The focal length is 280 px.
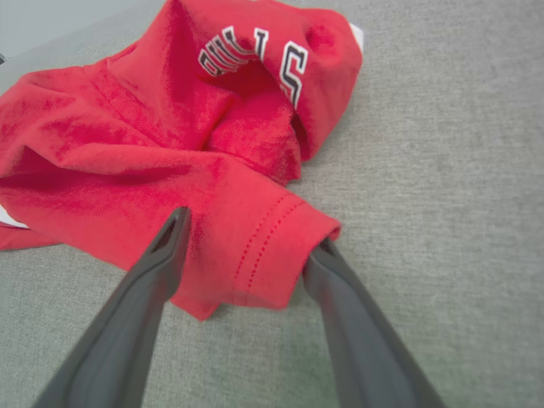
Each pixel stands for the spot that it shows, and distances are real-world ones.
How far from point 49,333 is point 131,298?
142 mm

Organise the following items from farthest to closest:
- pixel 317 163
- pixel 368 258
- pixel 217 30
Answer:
pixel 317 163
pixel 368 258
pixel 217 30

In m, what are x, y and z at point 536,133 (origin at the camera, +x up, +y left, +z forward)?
(0.030, -0.114, 0.125)

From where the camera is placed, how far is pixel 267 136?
4.71 inches

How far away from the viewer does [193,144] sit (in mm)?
130

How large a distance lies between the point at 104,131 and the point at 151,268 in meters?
0.091

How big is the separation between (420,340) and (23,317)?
225 millimetres

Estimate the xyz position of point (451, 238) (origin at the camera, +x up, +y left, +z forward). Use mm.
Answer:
(-14, -72, 117)

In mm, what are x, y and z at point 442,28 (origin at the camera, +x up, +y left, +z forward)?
(102, -98, 164)

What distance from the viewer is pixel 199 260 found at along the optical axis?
11.1cm

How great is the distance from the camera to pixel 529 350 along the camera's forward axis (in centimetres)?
9.8

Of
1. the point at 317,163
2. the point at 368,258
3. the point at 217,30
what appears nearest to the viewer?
the point at 217,30

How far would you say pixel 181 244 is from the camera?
88 millimetres

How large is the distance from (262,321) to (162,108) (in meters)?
0.106

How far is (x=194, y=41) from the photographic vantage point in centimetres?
11.3

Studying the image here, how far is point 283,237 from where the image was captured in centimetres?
9.3

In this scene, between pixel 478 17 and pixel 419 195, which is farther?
pixel 478 17

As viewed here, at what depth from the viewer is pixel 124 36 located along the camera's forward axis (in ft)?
0.935

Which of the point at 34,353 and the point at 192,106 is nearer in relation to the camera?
the point at 192,106

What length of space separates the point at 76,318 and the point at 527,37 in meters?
0.291

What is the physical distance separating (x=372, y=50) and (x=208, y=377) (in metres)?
0.197

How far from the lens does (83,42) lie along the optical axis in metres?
0.326
